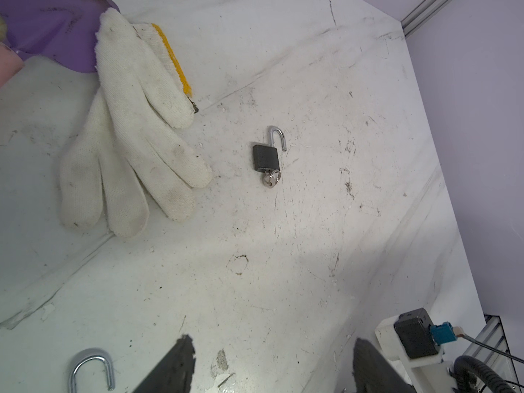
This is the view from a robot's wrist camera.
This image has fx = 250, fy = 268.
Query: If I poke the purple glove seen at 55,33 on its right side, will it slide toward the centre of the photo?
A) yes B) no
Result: B) no
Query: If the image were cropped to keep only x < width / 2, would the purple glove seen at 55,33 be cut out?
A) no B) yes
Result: A) no
